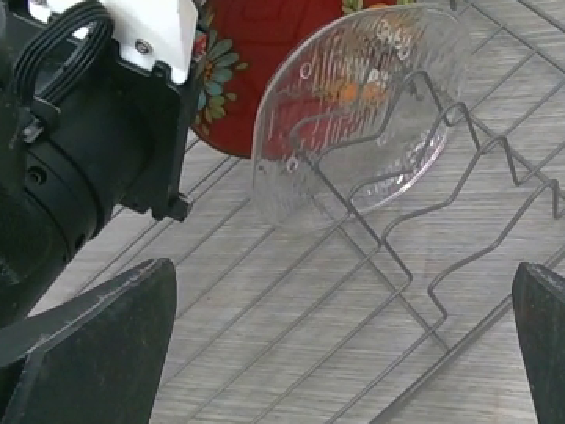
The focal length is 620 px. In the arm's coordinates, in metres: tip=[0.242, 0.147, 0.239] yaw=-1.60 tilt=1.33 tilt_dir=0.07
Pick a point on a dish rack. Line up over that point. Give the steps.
Dish rack: at (309, 335)
Spot straight below the gripper: (485, 400)
Error right in the image ≈ -0.105 m
Error up in the image ≈ 0.043 m
Image right, in the arm's axes = (cos(yaw), sin(yaw)) = (cos(-1.60), sin(-1.60)) = (-0.029, -1.000)
Image up, in the arm's axes = (-sin(yaw), cos(yaw)) = (1.000, -0.029)
Move = error right × image right + error up × image up = -0.105 × (-0.029, -1.000) + 0.043 × (1.000, -0.029) = (0.046, 0.104) m
Target = tip + move = (0.242, 0.147) + (0.046, 0.104) = (0.288, 0.251) m
Length of the move = √(0.046² + 0.104²) = 0.114 m
Lined up before moving (within 0.02 m)? 0.114 ≥ 0.02, so no
